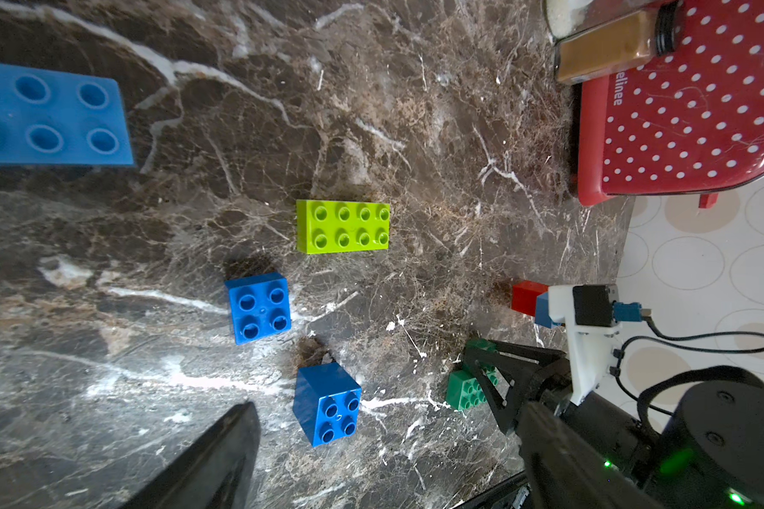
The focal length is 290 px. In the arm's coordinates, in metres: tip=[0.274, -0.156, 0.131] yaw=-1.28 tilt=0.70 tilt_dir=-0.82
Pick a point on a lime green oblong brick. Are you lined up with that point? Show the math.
Lime green oblong brick: at (340, 227)
Going straight down, the gripper lands at: (286, 321)
Gap right in the image ≈ 0.038 m
Gap up in the image ≈ 0.051 m
Image right, in the arm's axes = (cos(yaw), sin(yaw)) = (cos(-1.28), sin(-1.28)) = (0.287, -0.958)
Image up, in the arm's axes = (-sin(yaw), cos(yaw)) = (0.958, 0.287)
Move = gap right · image right + gap up · image up = 0.038 · (0.287, -0.958) + 0.051 · (0.958, 0.287) = (0.060, -0.022) m
New position = tip + move = (0.274, -0.156) + (0.060, -0.022) = (0.334, -0.178) m
Distance to move = √(0.060² + (-0.022)²) = 0.064 m
Lined up (within 0.02 m)? 0.064 ≥ 0.02, so no
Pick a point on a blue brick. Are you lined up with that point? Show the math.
Blue brick: at (52, 116)
Going straight down, the gripper lands at: (286, 321)
Gap right in the image ≈ -0.083 m
Gap up in the image ≈ 0.097 m
Image right, in the arm's axes = (cos(yaw), sin(yaw)) = (cos(-1.28), sin(-1.28)) = (0.287, -0.958)
Image up, in the arm's axes = (-sin(yaw), cos(yaw)) = (0.958, 0.287)
Move = gap right · image right + gap up · image up = -0.083 · (0.287, -0.958) + 0.097 · (0.958, 0.287) = (0.069, 0.107) m
New position = tip + move = (0.274, -0.156) + (0.069, 0.107) = (0.343, -0.049) m
Distance to move = √(0.069² + 0.107²) = 0.127 m
Lined up (within 0.02 m)? 0.127 ≥ 0.02, so no
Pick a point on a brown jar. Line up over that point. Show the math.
Brown jar: at (619, 45)
Going straight down, the gripper lands at: (286, 321)
Gap right in the image ≈ 0.346 m
Gap up in the image ≈ 0.217 m
Image right, in the arm's axes = (cos(yaw), sin(yaw)) = (cos(-1.28), sin(-1.28)) = (0.287, -0.958)
Image up, in the arm's axes = (-sin(yaw), cos(yaw)) = (0.958, 0.287)
Move = gap right · image right + gap up · image up = 0.346 · (0.287, -0.958) + 0.217 · (0.958, 0.287) = (0.307, -0.269) m
New position = tip + move = (0.274, -0.156) + (0.307, -0.269) = (0.581, -0.425) m
Distance to move = √(0.307² + (-0.269)²) = 0.408 m
Lined up before moving (within 0.02 m)? 0.408 ≥ 0.02, so no
